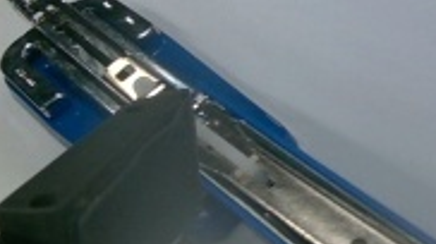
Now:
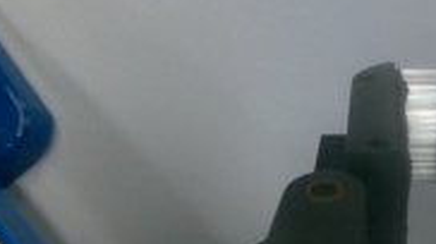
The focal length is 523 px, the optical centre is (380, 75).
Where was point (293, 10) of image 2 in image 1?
out of view
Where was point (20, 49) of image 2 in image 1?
[255, 96]
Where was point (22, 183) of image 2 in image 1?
hidden
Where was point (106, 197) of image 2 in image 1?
hidden
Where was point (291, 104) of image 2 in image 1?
out of view
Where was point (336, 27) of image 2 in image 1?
out of view
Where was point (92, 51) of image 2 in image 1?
[311, 90]
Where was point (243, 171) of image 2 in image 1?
out of view
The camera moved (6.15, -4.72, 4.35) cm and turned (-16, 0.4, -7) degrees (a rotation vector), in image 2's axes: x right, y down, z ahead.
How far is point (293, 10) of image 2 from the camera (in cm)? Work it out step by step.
Match in image 1: out of view, so can't triangulate
Estimated depth: about 16.1 cm
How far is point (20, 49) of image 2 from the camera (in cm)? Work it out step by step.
Match in image 1: (255, 96)
Lens distortion: small
Without the rotation = (255, 96) rotated by (16, -0.4, 7) degrees = (254, -69)
Shift in x = 254 - 20 = 234 px
Pixels from centre = 254 - 380 = -126 px
Depth = (focal length * move right - pixels from centre * move ahead) / shift = (523 * 6.15 - (-126) * 4.35) / 234 = (3216.45 - (-548.1)) / 234 = 3764.55 / 234 = 16.1 cm
